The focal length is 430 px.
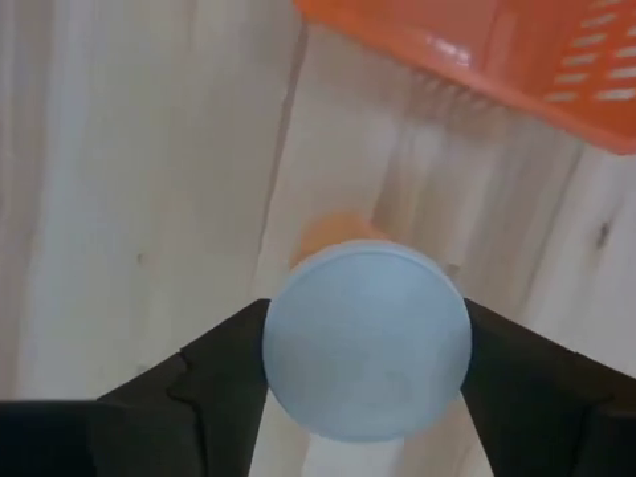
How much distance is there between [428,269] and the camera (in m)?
0.088

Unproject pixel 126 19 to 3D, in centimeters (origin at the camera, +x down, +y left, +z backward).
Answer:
(-8.4, 7.3, -16.4)

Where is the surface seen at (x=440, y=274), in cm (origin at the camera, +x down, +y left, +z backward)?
(0.8, -2.5, -8.8)

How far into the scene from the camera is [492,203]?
183mm

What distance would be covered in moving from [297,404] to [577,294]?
16.0cm

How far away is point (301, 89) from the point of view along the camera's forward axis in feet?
0.560

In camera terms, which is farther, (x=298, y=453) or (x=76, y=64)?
(x=298, y=453)

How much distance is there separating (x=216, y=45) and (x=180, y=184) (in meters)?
0.057

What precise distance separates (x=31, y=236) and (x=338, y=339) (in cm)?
15.9

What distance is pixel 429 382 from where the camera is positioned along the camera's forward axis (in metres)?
0.091

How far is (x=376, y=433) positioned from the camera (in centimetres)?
9.4

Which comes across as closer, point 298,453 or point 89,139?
point 89,139

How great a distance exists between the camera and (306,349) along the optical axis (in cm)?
8.9

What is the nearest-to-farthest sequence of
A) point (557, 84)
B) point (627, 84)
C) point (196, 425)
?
1. point (196, 425)
2. point (627, 84)
3. point (557, 84)

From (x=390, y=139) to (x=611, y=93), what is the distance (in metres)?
0.076

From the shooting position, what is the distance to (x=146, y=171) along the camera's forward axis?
17.7 cm

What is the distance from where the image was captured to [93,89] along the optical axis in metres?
0.169

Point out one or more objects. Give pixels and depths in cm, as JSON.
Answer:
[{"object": "white cap", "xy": [292, 346], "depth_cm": 8.9}]
